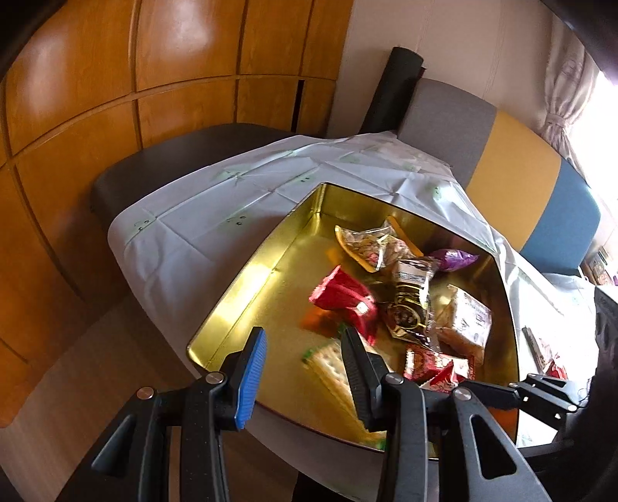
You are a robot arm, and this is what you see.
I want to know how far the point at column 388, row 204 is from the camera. 294 mm
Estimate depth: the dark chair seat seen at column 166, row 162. 420 mm
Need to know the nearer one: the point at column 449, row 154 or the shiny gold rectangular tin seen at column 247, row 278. the shiny gold rectangular tin seen at column 247, row 278
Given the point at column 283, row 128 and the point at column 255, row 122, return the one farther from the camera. the point at column 283, row 128
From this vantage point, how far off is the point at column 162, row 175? 380 mm
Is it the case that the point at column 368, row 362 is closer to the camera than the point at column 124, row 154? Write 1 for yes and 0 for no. 1
